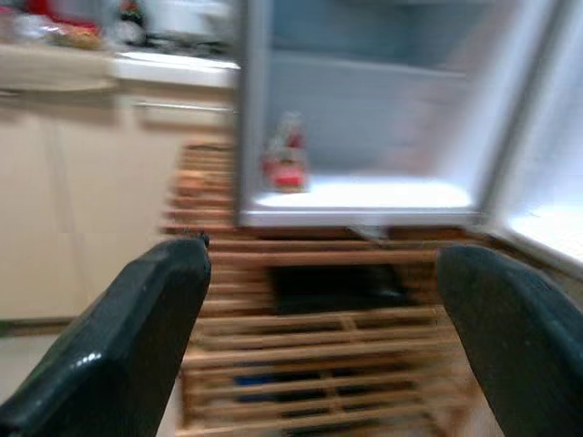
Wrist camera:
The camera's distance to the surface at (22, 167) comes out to 32.8 inches.
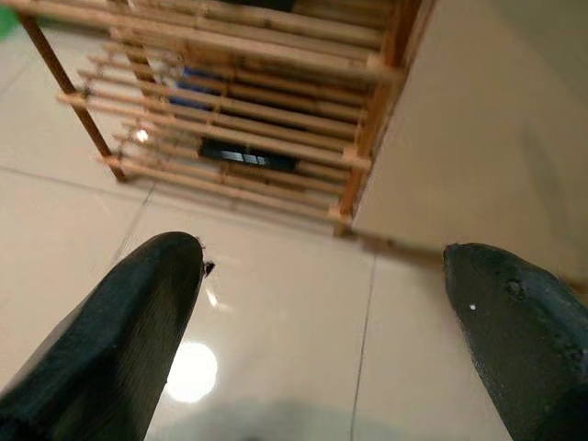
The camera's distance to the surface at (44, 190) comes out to 35.0 inches.
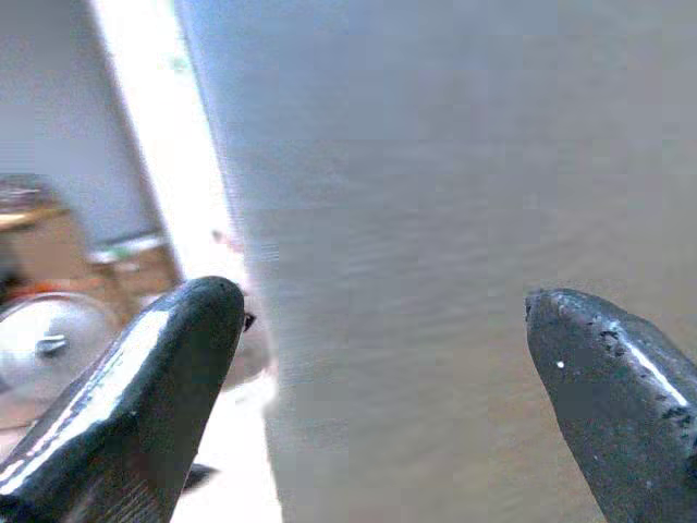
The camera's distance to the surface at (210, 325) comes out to 3.3 inches.
